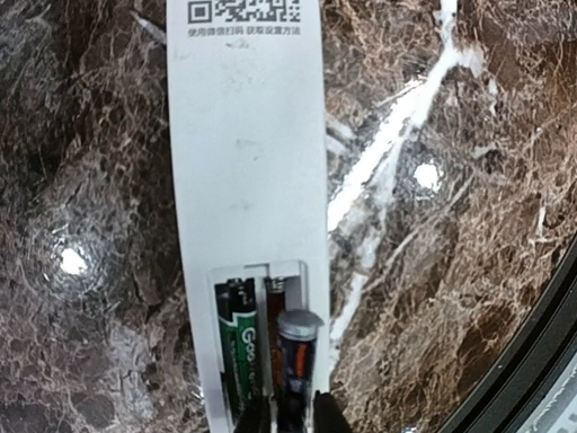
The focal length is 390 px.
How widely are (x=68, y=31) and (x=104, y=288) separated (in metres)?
0.075

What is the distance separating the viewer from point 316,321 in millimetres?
90

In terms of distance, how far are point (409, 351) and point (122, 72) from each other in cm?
13.0

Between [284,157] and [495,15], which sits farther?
[495,15]

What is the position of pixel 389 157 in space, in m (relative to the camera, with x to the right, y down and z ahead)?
(0.030, -0.018, 0.113)

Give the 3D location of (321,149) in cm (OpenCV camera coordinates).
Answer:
(0.8, -1.5, 8.6)

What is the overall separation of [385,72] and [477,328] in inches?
4.00

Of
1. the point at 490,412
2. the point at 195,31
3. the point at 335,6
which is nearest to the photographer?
the point at 195,31

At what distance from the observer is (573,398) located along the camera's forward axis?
163mm

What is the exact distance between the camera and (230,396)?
97 mm

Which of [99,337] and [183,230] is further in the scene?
[99,337]

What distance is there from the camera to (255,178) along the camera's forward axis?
85 mm

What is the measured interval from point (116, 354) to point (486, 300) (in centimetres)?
13.3

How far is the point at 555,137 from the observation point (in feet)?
0.411

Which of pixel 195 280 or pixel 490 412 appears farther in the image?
pixel 490 412

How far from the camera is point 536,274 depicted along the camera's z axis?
0.137 metres

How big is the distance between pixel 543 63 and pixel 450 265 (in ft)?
0.283

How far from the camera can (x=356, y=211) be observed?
0.375 ft

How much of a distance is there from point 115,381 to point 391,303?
0.313 feet

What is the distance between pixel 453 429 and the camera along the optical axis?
0.147 metres

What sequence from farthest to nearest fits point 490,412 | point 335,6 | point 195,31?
point 490,412
point 335,6
point 195,31

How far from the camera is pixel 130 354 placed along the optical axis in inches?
4.33

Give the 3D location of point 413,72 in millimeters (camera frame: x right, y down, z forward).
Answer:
(38, -44, 109)
